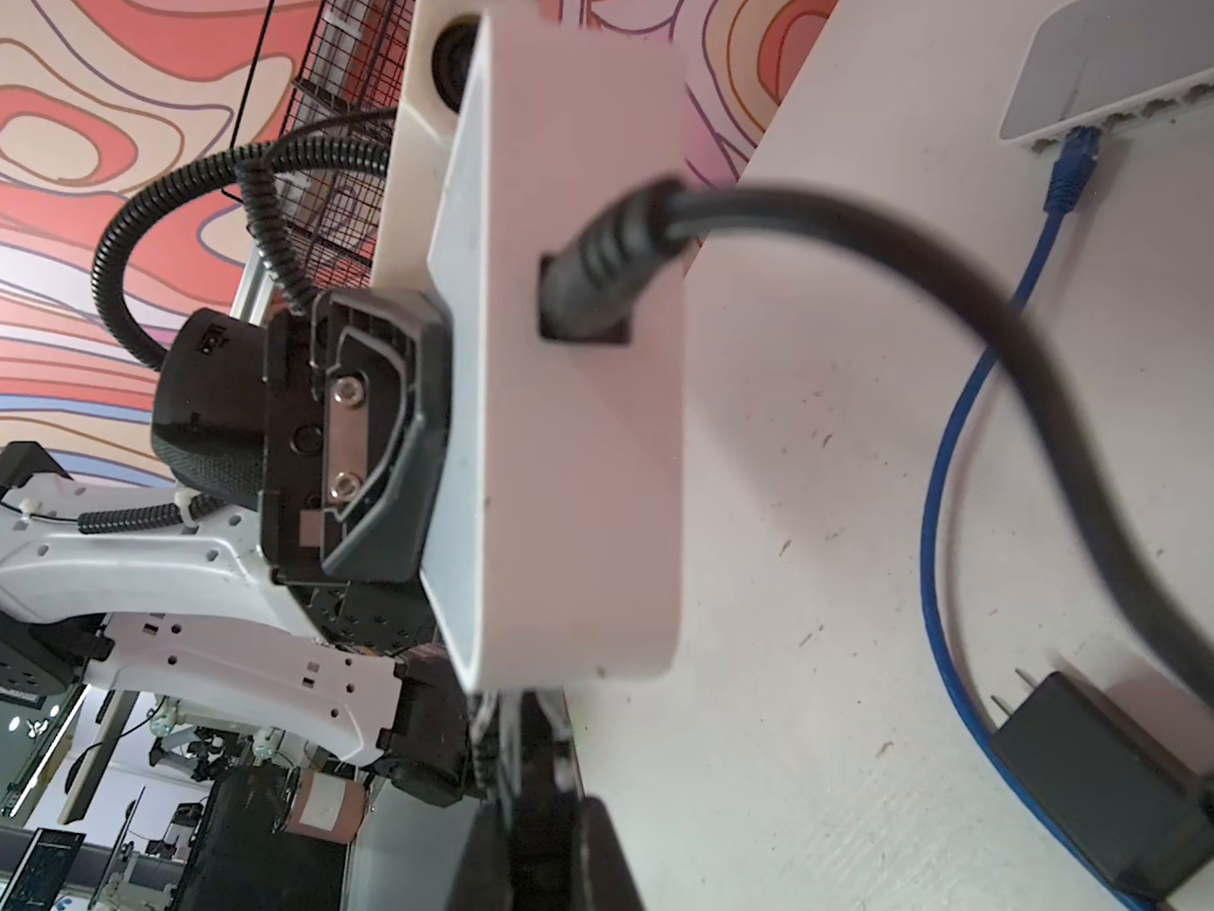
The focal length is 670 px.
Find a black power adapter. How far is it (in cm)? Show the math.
Location: (1098, 773)
Edges: (1062, 830), (1156, 742)
Size in pixels = √((1156 − 1062)² + (830 − 742)²) = 129 px
Real size ≈ 3.6 cm
Depth = focal length × real size ÷ size in pixels = 670 × 3.6 ÷ 129 = 18.7 cm
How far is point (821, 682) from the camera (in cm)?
33.5
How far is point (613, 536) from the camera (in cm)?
7.2
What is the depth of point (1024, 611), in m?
0.260
